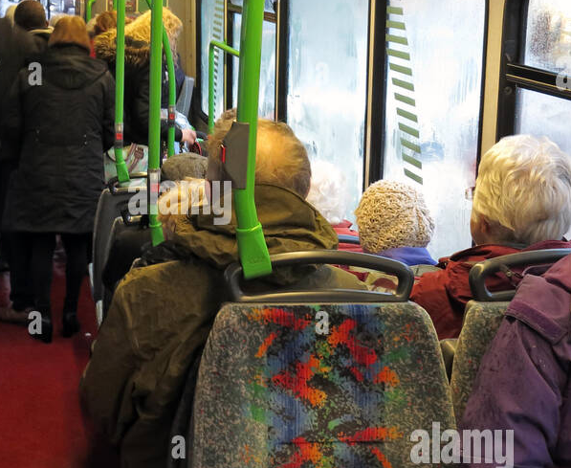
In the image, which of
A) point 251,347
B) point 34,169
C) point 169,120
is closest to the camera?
point 251,347

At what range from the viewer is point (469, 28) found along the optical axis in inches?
182

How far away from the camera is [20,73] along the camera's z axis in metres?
5.85

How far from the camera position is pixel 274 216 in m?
2.30

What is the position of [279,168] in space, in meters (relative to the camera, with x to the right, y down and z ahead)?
(-0.01, -0.15, 2.55)

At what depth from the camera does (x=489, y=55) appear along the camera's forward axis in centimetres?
418

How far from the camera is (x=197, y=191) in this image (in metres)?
2.42

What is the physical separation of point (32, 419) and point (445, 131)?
2.26m

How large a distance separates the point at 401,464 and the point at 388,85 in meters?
3.76

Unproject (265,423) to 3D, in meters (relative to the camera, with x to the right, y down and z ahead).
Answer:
(-0.04, 0.37, 2.12)

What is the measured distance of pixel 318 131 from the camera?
7.25 m

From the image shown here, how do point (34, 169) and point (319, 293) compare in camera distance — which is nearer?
point (319, 293)

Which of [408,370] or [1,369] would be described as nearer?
[408,370]

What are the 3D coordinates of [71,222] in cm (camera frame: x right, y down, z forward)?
(-115, -6, 578)

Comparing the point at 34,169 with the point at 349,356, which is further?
the point at 34,169

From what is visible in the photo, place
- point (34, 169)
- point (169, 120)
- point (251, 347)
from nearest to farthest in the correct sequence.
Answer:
point (251, 347) < point (169, 120) < point (34, 169)

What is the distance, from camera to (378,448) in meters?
2.17

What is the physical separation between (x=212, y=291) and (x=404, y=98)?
3388mm

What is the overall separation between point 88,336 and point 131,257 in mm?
1903

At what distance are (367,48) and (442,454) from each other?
12.8 feet

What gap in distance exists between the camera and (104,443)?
178 inches

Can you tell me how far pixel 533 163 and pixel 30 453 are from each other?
255cm

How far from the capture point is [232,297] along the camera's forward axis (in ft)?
7.15
